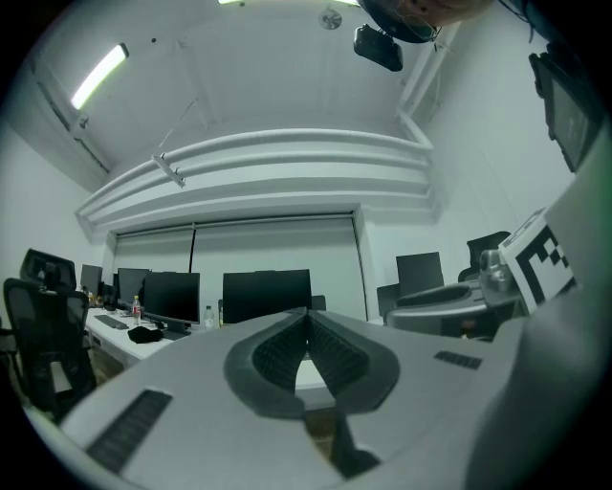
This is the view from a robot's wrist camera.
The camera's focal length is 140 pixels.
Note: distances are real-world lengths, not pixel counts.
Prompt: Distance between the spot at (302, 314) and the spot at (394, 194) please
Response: Estimated: 1713 millimeters.

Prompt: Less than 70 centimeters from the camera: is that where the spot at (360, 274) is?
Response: no

